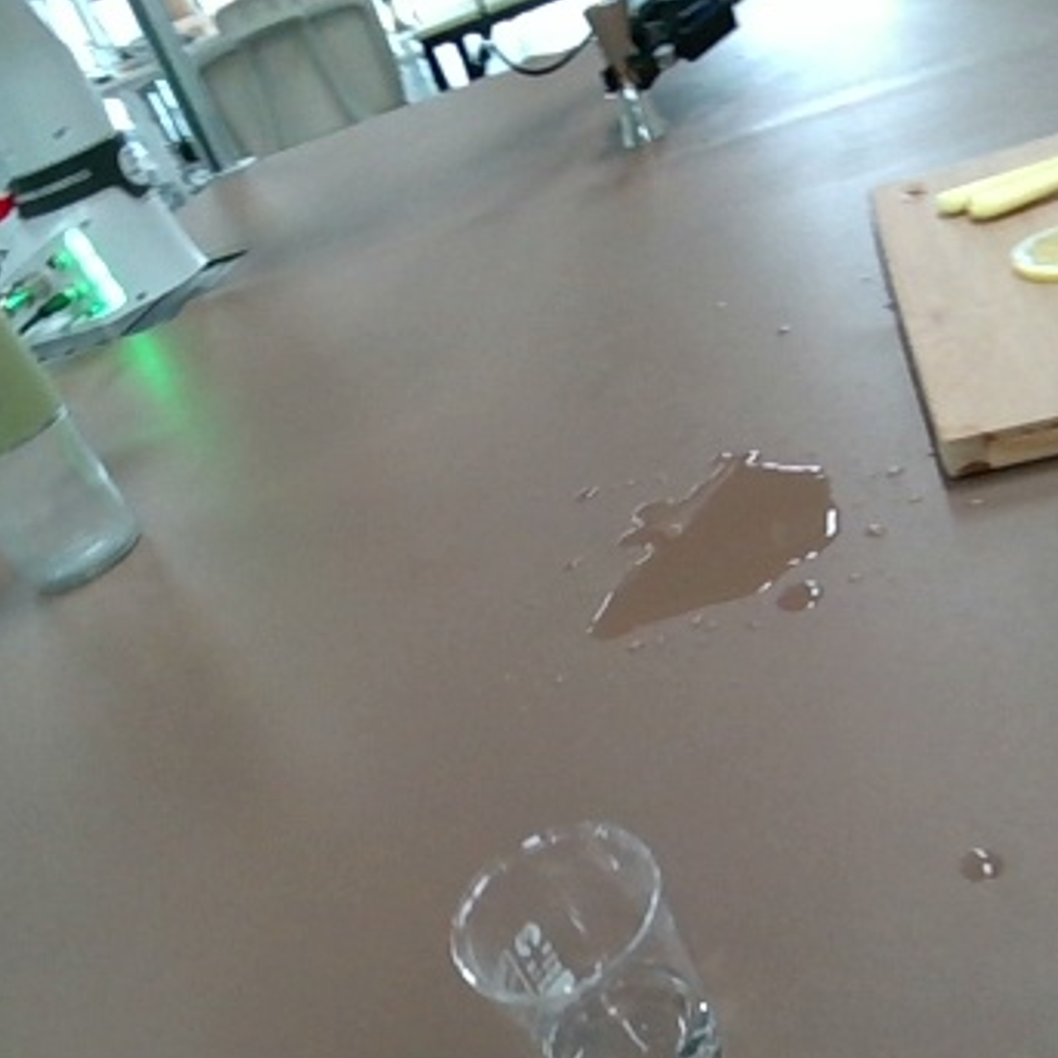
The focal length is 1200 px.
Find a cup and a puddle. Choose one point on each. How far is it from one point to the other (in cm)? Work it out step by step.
Cup: pixel (596, 982), depth ≈ 25.1 cm
Puddle: pixel (754, 519), depth ≈ 48.0 cm
Offset in the image plane ≈ 14.5 cm
Depth offset = 48.0 − 25.1 = 22.9 cm
Total distance = √(offset in the image plane² + depth offset²) = √(14.5² + 22.9²) = 27.1 cm
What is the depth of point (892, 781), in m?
0.340
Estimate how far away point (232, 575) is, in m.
0.609
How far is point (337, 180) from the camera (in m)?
1.445
